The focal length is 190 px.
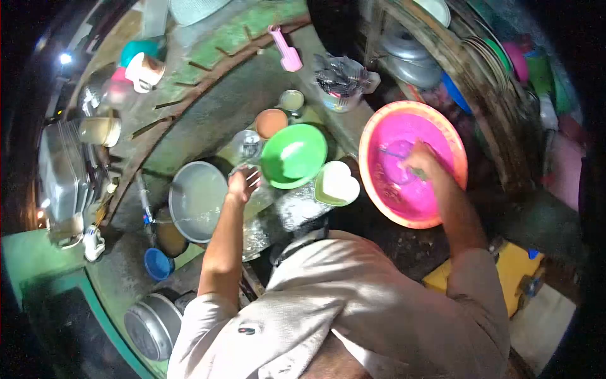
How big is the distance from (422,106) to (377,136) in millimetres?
187

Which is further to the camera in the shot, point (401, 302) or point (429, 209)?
point (429, 209)

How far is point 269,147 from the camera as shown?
0.837 m

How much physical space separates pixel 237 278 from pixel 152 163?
2.171 ft

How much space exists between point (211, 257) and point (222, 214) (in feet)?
0.454

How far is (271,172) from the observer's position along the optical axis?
2.760 feet

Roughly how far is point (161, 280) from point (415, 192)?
1351 millimetres

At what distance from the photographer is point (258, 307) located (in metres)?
0.236

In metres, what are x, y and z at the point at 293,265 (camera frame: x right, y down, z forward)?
(-0.009, 0.121, 0.342)

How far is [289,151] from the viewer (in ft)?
2.776

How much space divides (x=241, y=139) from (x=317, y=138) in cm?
38.3

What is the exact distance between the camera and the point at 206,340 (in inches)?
7.26

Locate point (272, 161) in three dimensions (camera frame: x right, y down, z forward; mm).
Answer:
(-113, -171, 840)

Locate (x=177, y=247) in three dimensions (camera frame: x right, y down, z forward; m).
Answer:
(-0.739, 0.291, 1.001)

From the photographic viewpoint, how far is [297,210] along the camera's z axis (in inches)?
27.54

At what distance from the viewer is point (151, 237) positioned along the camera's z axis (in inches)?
40.93

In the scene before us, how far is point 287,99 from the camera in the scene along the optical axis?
765 mm

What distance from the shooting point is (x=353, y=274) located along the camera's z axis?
27.0 cm

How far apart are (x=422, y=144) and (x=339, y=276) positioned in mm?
448
